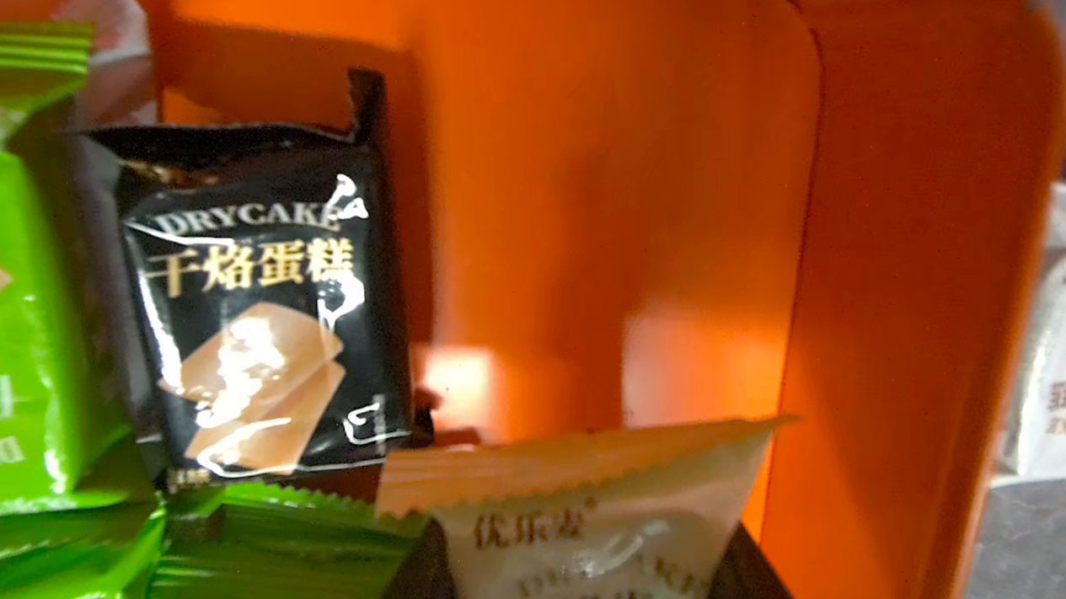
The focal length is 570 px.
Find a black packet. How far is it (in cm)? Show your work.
Location: (235, 217)
Opposite edges: (230, 125), (283, 476)
Size in pixels = √((283 − 230)² + (476 − 125)²) = 355 px
Physical size ≈ 6.3 cm
Distance from the camera = focal length × physical size ÷ size in pixels = 570 × 6.3 ÷ 355 = 10.1 cm
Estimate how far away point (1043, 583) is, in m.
0.172
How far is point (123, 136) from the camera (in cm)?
8.8
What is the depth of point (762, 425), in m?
0.081
